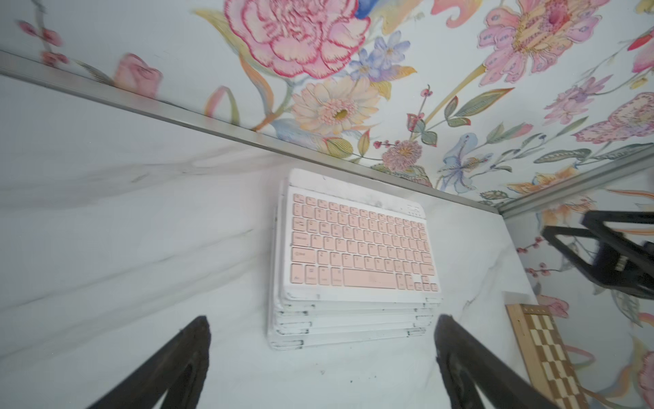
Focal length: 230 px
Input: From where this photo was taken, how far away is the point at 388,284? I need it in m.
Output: 0.305 metres
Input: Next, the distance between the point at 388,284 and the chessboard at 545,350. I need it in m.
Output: 0.418 metres
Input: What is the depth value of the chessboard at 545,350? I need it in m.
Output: 0.450 metres
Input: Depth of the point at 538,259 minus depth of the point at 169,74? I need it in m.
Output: 0.338 metres
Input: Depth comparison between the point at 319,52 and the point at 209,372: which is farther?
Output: the point at 319,52
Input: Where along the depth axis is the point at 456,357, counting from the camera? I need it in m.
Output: 0.080 metres
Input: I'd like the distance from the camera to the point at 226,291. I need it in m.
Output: 0.253 metres
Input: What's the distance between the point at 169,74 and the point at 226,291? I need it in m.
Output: 0.269 metres
